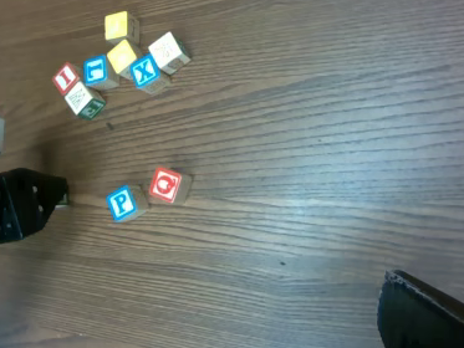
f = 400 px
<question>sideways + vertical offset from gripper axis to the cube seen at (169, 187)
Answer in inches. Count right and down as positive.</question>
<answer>(-0.6, 5.4)</answer>
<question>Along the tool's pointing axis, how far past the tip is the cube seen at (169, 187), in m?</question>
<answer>0.281</answer>
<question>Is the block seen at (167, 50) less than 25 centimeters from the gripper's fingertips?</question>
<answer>no</answer>
